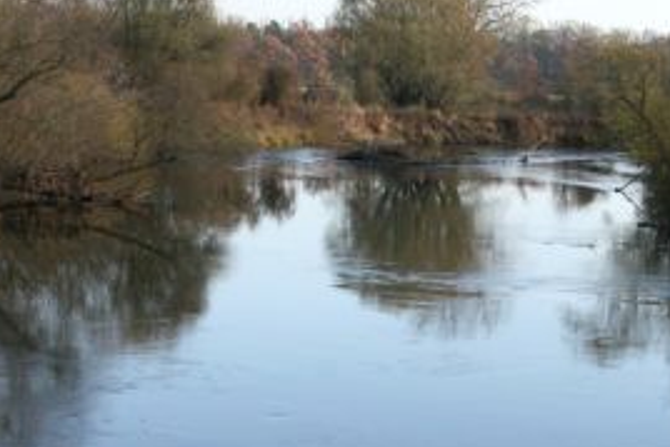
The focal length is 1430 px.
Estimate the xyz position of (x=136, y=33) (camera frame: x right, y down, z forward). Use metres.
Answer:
(-7.86, -7.52, 56.61)

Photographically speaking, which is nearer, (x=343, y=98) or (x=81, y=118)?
(x=81, y=118)

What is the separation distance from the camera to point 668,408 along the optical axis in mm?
13938

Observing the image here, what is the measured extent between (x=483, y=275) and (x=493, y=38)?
1971 inches

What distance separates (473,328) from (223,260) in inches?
296

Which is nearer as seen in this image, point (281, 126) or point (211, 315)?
point (211, 315)

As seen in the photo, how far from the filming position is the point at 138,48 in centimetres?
5662

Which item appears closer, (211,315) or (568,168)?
(211,315)

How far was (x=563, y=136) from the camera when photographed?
219ft

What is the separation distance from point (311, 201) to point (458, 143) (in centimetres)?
2946

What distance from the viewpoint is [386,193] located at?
40.2m

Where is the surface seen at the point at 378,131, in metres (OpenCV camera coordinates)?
(1.98, -4.18, 64.47)

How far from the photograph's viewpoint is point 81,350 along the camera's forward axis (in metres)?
15.9

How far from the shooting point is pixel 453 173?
158 ft

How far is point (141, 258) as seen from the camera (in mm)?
24533

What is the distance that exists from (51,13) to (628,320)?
18220 millimetres

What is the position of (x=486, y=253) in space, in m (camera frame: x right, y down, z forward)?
(2.77, 0.55, 26.13)

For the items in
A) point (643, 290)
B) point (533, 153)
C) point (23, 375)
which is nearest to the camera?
point (23, 375)

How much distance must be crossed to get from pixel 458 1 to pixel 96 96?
39.7 metres

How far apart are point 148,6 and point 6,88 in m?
27.6

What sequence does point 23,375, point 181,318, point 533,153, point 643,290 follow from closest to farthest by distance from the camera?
point 23,375 → point 181,318 → point 643,290 → point 533,153

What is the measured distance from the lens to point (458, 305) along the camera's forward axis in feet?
65.0

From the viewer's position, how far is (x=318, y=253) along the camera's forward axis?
2584 cm
